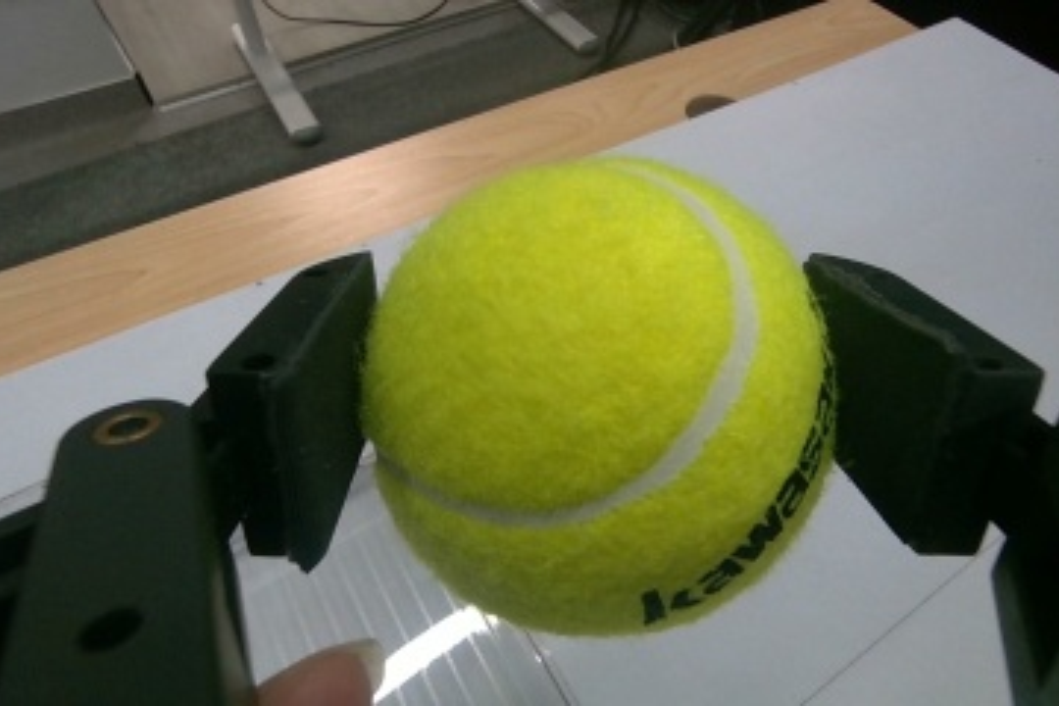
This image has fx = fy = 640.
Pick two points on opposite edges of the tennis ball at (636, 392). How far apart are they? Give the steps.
Actual size ≈ 6.6 cm
Edges: (367, 431), (827, 365)
Apparent size = √((827 - 367)² + (431 - 365)²) = 465 px
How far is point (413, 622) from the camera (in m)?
0.241
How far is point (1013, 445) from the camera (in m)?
0.077
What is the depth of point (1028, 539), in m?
0.072
